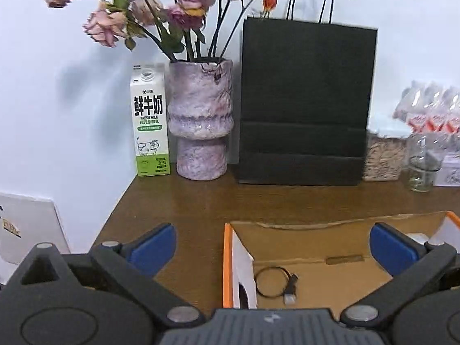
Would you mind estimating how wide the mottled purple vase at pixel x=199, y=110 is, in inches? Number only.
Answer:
5.1
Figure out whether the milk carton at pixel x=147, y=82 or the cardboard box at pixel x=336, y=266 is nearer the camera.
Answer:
cardboard box
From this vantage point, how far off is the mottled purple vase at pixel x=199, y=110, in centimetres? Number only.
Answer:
55.4
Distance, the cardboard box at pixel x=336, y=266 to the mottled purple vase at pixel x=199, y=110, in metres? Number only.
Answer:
0.362
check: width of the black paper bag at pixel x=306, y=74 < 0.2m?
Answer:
nope
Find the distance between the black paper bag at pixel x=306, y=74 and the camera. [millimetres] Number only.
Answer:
563
